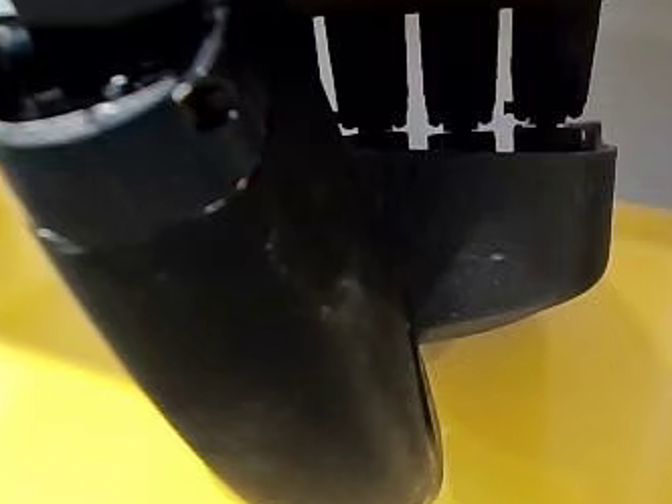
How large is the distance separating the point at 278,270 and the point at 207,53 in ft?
0.071

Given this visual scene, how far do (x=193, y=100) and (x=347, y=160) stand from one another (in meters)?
0.019

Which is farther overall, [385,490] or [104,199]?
[385,490]

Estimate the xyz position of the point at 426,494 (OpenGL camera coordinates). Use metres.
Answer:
(0.013, -0.034, -0.088)

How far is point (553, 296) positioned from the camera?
0.302 ft

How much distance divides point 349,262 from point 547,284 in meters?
0.038

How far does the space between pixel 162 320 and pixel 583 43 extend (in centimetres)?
8.3

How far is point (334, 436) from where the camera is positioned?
7.5 centimetres

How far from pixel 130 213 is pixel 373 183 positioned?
3.5 centimetres

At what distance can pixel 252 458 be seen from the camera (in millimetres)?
75

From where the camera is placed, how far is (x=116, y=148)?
0.180 ft

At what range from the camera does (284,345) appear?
0.068 m

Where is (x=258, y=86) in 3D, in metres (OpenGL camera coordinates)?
(-0.007, 0.016, -0.058)

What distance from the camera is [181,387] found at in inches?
2.74

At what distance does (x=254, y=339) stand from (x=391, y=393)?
2.2cm

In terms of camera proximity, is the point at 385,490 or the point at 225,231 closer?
the point at 225,231

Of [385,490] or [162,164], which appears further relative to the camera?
[385,490]

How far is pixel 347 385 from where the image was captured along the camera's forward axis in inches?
2.89

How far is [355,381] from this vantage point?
0.242 feet

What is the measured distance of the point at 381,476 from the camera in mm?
81

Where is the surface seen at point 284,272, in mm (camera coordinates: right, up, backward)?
(-5, -2, -64)
